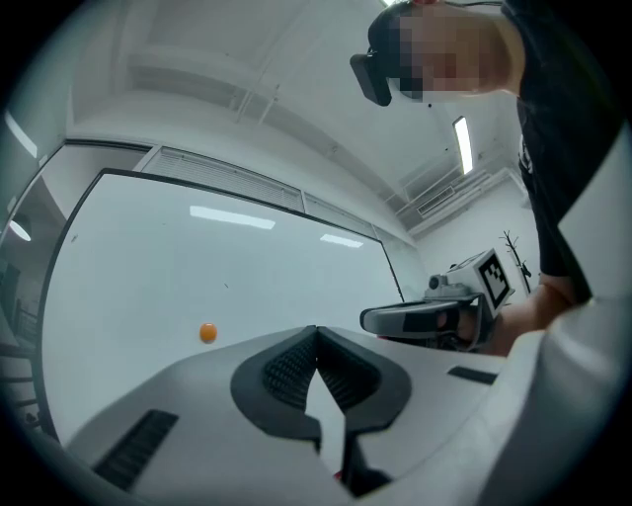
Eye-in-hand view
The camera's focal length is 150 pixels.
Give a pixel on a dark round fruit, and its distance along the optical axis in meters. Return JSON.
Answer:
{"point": null, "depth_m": null}
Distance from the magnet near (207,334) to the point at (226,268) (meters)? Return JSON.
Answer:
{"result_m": 0.138}
